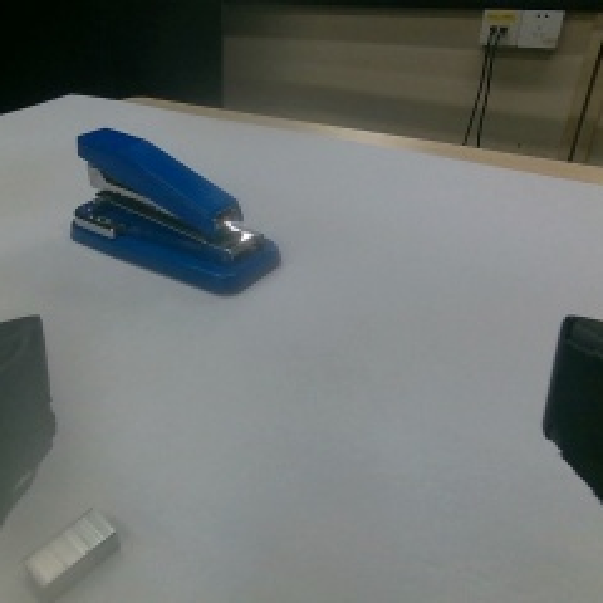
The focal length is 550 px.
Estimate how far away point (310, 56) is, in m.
1.544
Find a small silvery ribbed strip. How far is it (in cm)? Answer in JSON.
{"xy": [59, 564], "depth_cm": 15.1}
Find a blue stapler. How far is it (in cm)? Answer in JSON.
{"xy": [159, 219], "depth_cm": 30.3}
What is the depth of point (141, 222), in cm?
31.2
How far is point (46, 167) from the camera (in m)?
0.460
